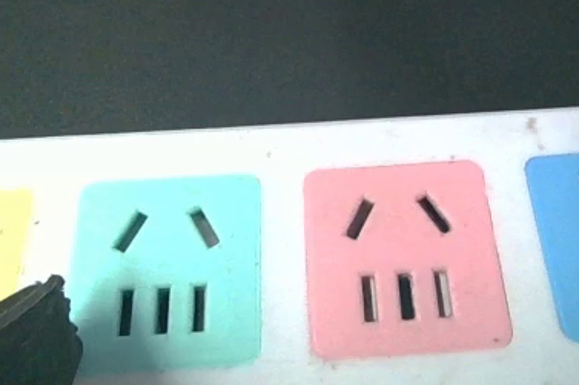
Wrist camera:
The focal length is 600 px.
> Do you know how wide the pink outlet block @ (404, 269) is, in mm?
My estimate is 34 millimetres.
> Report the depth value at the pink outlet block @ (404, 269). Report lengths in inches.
That's 4.1 inches.
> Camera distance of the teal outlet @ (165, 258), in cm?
Around 10.6 centimetres.
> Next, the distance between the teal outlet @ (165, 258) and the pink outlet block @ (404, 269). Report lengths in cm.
~4.2 centimetres
